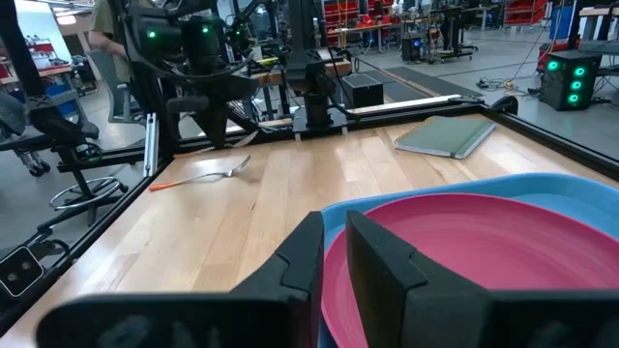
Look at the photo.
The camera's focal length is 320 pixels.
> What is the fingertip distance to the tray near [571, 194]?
0.412 meters.
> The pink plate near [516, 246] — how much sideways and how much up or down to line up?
0.197 meters right, 0.121 meters down.
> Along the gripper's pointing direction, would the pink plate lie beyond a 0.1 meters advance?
Yes.
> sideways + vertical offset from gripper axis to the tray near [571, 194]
0.309 meters right, 0.101 meters down.
